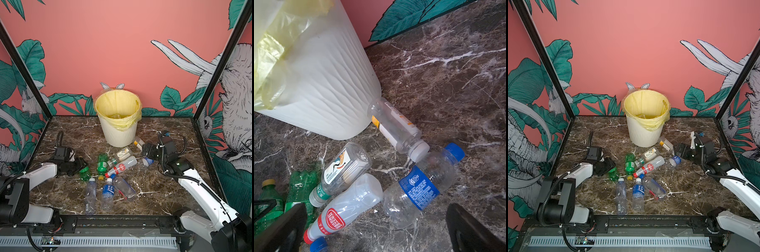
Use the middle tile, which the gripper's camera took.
Input: Check whether the orange-label bottle at pixel (395, 129) sits less than 89 millimeters away from the jaw tips. Yes or no?
Output: No
Input: Test item: indicate whether the red-label bottle at pixel (345, 209) is located left or right of the gripper.
Output: That's left.
Input: What forward advance puts the fingertips level with the red-label bottle at pixel (345, 209) (mm)?
Output: 110 millimeters along the approach axis.
Input: How far is it, along the gripper's heading, from the fingertips to the blue-cap bottle at pixel (419, 187) (mm)?
Output: I'd say 97 millimeters.
Input: Could you tell me how far to the left or right the blue-cap bottle at pixel (419, 187) is from the fingers (mm)?
Output: My estimate is 71 millimeters right.
